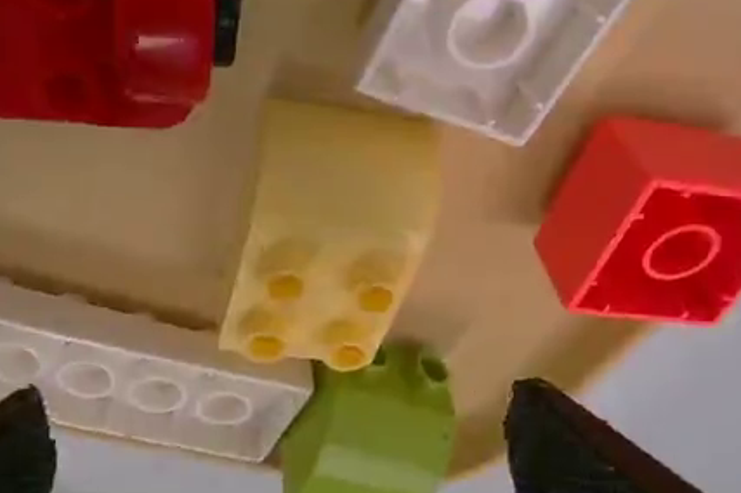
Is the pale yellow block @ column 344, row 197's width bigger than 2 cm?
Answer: yes
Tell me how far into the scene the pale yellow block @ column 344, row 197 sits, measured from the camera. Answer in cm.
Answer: 11.5 cm
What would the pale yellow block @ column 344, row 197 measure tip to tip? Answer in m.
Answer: 0.050 m
